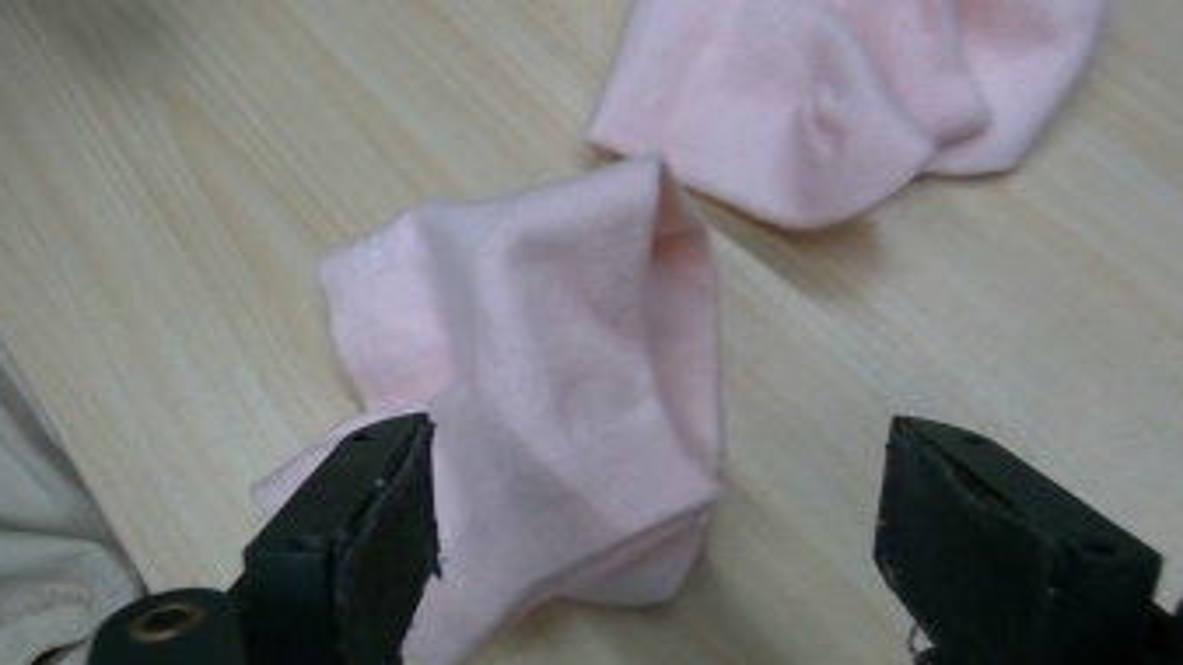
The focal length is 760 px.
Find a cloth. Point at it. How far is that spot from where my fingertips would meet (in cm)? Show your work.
Where the fingertips would meet: at (650, 463), depth ≈ 11.2 cm
Cloth: at (523, 306), depth ≈ 12.6 cm
Ahead = object depth − fingertip depth = 12.6 − 11.2 = 1.4 cm
Right of the fingertips ≈ -2.0 cm
Down from the fingertips ≈ -2.5 cm
Total distance = √(ahead² + right² + down²) = √(1.4² + (-2.0)² + (-2.5)²) = 3.5 cm
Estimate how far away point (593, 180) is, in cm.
12.6
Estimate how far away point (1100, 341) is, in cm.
14.4
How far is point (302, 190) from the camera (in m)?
0.180
